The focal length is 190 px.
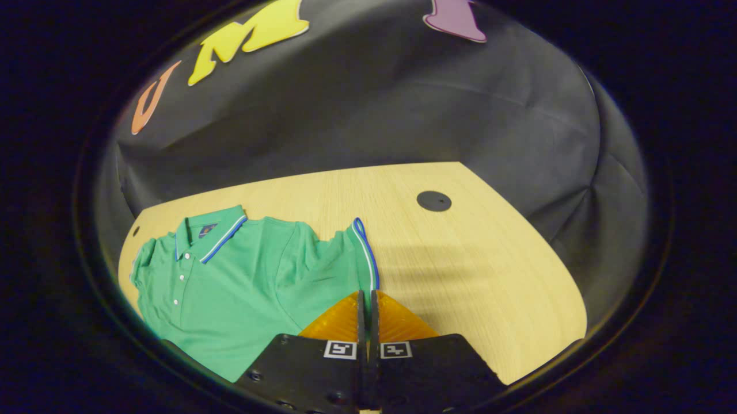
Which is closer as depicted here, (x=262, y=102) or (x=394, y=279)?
(x=394, y=279)

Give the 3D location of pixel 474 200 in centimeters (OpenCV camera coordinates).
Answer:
(16.4, -2.1, 25.6)

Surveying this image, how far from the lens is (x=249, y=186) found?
34.6 centimetres

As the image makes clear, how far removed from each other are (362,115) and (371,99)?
0.041 metres

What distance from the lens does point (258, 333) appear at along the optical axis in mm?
104

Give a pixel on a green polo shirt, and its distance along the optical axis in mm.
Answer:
(230,276), 147 mm

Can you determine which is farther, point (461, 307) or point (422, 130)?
point (422, 130)

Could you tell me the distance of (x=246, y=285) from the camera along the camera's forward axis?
0.142m

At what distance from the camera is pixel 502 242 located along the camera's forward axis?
186mm

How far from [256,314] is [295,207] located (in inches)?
7.28

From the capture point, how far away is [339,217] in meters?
0.238

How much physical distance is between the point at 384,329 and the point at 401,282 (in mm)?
83

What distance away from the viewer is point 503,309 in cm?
12.1

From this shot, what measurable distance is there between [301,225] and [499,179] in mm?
418

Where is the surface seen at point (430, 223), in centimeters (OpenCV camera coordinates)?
(7.6, 1.6, 22.2)

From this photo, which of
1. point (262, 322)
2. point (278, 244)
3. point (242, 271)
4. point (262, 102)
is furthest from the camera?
point (262, 102)

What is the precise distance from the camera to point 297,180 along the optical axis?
343mm

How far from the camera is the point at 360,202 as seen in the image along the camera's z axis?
263 millimetres
